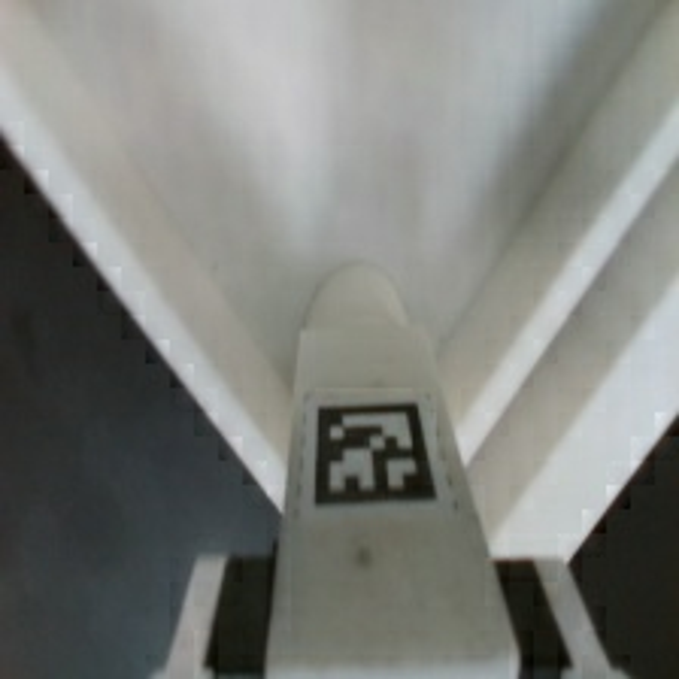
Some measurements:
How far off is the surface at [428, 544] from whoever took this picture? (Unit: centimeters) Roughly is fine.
Its depth is about 7 cm.

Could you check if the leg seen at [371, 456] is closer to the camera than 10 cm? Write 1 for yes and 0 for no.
1

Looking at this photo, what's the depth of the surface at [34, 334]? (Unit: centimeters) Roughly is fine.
Looks like 14 cm.

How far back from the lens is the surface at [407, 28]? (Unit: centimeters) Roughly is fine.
Close to 13 cm.

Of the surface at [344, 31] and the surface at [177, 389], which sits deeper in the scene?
The surface at [177, 389], I'd say.

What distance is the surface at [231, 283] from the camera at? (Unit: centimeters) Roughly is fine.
Roughly 14 cm from the viewpoint.

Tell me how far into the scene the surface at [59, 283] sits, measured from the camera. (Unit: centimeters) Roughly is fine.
Its depth is about 14 cm.

